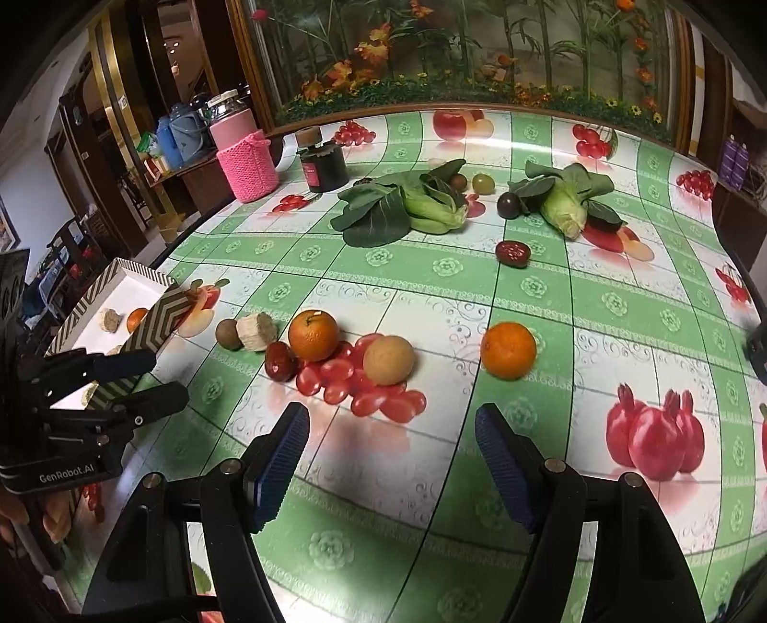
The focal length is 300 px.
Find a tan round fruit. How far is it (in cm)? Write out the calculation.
Pixel: (389, 358)
Edges: (363, 360), (414, 360)
Size in pixels = 414 - 363 = 51 px
True size ≈ 2.7 cm
Distance = focal length * true size / size in pixels = 300 * 2.7 / 51 = 15.9 cm
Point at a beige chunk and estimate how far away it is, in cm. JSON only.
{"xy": [257, 329], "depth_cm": 17.9}
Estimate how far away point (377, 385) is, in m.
0.17
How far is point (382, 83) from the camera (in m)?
0.87
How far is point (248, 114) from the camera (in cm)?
30.3
